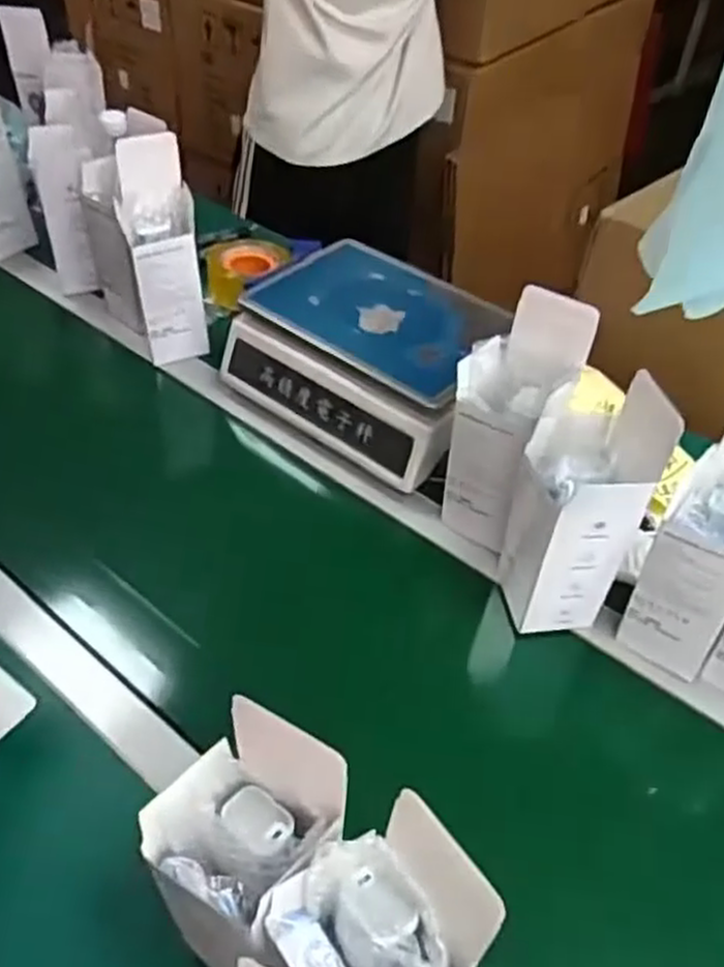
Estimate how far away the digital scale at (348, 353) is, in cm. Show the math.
Endpoints: (230, 322), (450, 436)
Physical size: about 28.0 cm
Size in the image = sqrt((450 - 230)^2 + (436 - 322)^2) = 248 px
Focal length: about 800 px
Depth = focal length * physical size / size in the image = 800 * 28.0 / 248 = 90.3 cm
